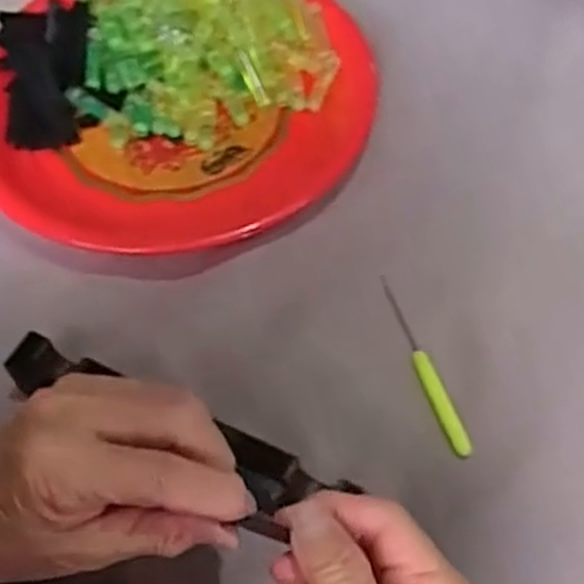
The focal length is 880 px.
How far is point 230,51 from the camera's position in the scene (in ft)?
1.943

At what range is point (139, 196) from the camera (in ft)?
1.825

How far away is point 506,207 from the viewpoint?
1.759ft

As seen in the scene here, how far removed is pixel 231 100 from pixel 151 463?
0.336m

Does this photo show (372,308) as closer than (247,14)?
Yes

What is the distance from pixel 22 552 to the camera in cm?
31.6

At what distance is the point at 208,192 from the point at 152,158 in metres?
0.043

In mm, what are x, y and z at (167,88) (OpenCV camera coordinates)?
(-81, -131, 583)

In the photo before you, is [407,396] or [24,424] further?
[407,396]

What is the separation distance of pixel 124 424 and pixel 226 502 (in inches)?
1.78

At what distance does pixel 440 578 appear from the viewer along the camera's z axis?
12.47 inches

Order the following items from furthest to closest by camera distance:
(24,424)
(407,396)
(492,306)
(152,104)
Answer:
(152,104) > (492,306) > (407,396) > (24,424)

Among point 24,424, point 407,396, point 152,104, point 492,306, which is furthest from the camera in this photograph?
point 152,104

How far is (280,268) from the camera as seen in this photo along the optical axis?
0.512 metres

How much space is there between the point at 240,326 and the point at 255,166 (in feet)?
0.413

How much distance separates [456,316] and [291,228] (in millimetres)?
111

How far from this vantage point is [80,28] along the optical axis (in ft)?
1.969

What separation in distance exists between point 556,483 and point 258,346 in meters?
0.171

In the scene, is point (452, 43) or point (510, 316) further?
point (452, 43)

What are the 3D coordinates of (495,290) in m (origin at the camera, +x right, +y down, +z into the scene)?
(0.116, -0.001, 0.504)

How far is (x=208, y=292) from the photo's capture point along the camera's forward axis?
0.503m

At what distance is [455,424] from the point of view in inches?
17.66

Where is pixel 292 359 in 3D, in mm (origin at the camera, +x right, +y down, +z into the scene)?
(0, 36, 467)
